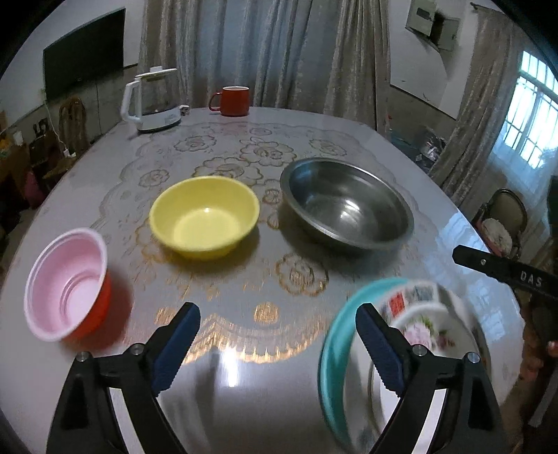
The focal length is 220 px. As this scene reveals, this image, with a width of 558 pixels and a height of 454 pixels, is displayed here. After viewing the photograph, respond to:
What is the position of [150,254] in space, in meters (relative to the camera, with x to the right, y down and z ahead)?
(-0.140, 0.012, 0.208)

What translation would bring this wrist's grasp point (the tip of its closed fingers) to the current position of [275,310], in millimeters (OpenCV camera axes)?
(-2, 26, 60)

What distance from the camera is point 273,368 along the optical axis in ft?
0.505

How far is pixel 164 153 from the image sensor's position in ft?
1.182

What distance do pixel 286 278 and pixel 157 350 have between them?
0.157 meters

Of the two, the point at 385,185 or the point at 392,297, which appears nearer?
the point at 392,297

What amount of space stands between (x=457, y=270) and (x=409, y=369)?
317mm

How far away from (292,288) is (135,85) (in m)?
0.561

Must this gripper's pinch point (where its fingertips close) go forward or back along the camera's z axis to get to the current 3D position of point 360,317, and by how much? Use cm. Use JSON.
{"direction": "back", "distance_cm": 2.7}

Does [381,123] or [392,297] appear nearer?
[392,297]

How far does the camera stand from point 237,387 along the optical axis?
0.456 ft

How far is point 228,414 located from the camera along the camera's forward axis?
0.404ft

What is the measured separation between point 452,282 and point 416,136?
260.2 centimetres

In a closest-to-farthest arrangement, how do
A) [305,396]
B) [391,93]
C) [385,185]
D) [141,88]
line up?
[305,396] → [385,185] → [141,88] → [391,93]

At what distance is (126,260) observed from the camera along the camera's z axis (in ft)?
0.647

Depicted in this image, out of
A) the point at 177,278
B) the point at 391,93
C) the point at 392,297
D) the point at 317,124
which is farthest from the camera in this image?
the point at 391,93

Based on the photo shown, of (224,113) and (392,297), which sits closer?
(392,297)

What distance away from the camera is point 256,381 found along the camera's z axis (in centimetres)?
14.4

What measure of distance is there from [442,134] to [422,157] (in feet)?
1.529

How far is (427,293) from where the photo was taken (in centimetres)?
17.8

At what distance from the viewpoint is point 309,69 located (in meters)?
1.300

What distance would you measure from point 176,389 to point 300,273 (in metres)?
0.163

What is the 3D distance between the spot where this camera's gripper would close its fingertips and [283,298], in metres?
0.072

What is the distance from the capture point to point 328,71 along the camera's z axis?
1.300 meters

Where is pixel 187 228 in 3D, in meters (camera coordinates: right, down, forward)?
(-0.105, -0.018, 0.235)

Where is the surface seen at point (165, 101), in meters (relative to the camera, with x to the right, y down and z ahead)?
(-0.295, -0.373, 0.413)

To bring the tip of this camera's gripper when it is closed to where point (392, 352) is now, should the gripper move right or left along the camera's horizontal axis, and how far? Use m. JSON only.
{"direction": "right", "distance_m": 0.047}
